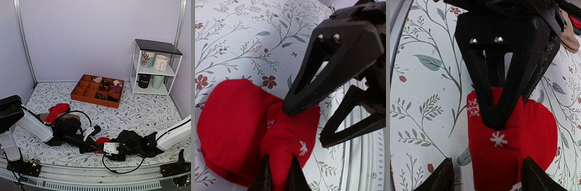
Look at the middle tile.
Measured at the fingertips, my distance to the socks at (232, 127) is 4 centimetres.
